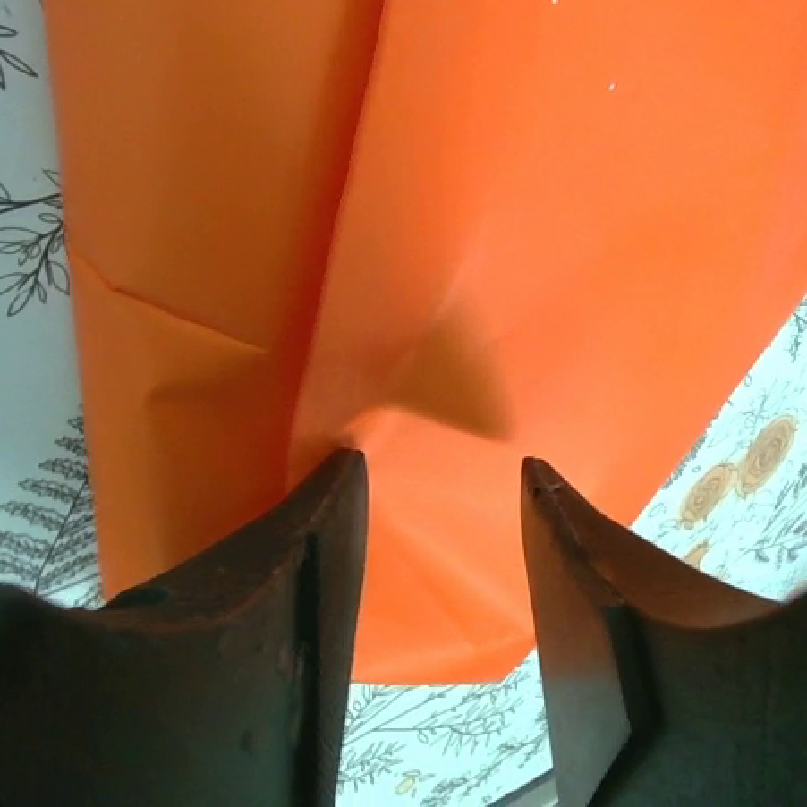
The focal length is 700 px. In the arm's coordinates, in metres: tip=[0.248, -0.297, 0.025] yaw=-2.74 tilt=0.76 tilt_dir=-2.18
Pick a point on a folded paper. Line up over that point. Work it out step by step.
Folded paper: pixel (586, 217)
Going straight down, the gripper lands at: (412, 446)
Offset right in the picture ≈ 0.049 m
Offset up in the picture ≈ 0.043 m
Picture right, in the arm's axes = (cos(yaw), sin(yaw)) = (cos(-2.74), sin(-2.74)) = (-0.920, -0.391)
Picture up, in the arm's axes = (-sin(yaw), cos(yaw)) = (0.391, -0.920)
Move = offset right * picture right + offset up * picture up = 0.049 * (-0.920, -0.391) + 0.043 * (0.391, -0.920) = (-0.028, -0.059) m
Goal = tip + move = (0.248, -0.297) + (-0.028, -0.059) = (0.220, -0.356) m
Distance to move = sqrt((-0.028)^2 + (-0.059)^2) = 0.065 m
Lined up already (within 0.02 m)? 0.065 >= 0.02, so no
